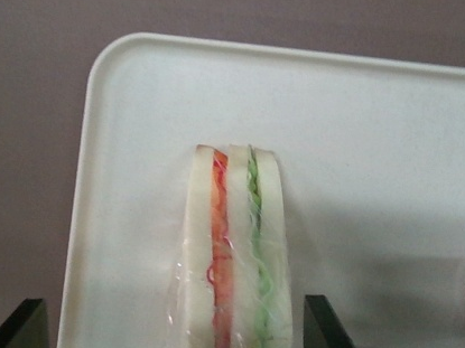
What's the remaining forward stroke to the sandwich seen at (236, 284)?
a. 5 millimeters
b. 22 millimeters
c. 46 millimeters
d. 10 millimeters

b

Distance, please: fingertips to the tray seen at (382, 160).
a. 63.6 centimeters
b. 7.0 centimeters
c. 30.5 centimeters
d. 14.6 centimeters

d

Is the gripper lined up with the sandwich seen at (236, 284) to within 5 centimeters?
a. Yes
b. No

a

